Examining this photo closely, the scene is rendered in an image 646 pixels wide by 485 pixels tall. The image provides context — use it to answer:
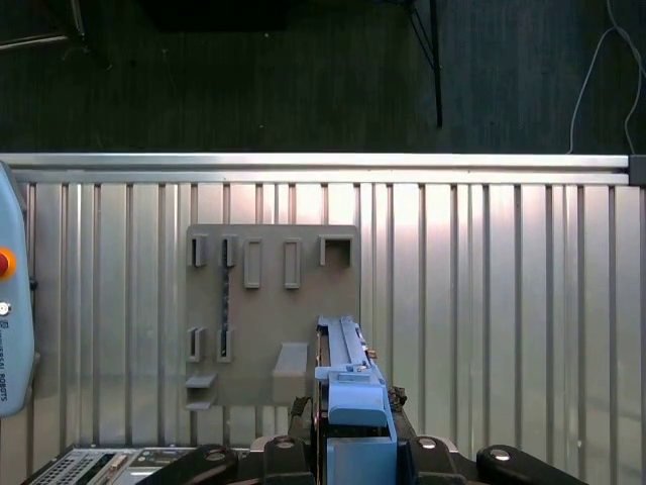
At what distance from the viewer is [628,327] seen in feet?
1.61

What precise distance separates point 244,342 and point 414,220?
0.822 feet

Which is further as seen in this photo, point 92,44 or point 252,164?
point 92,44

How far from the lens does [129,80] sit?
128.1 centimetres

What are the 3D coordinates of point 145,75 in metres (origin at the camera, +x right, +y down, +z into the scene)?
(-0.575, -0.556, 1.282)

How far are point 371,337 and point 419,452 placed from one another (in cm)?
38.5

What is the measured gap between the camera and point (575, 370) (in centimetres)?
48.9

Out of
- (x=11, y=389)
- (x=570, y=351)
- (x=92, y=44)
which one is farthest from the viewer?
(x=92, y=44)

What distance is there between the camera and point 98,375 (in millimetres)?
479

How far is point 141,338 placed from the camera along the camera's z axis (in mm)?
480

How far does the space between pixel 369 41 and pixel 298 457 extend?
140.6 centimetres

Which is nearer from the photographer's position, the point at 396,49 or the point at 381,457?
the point at 381,457

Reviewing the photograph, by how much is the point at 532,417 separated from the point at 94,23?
62.30 inches

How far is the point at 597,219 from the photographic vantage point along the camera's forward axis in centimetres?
49.1

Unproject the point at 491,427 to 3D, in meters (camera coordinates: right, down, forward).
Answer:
(0.207, 0.223, 0.488)

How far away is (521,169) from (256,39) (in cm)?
108.9

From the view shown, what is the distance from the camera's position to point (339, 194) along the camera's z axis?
0.49 meters

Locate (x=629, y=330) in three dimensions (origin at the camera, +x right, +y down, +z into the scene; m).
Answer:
(0.380, 0.104, 0.490)

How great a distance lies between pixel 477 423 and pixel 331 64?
115.5 centimetres

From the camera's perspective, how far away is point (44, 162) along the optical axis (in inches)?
18.77

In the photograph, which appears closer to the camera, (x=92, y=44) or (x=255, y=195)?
(x=255, y=195)

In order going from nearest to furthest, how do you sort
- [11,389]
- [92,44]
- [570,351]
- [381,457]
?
[381,457] → [11,389] → [570,351] → [92,44]

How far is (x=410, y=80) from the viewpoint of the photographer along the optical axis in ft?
4.25
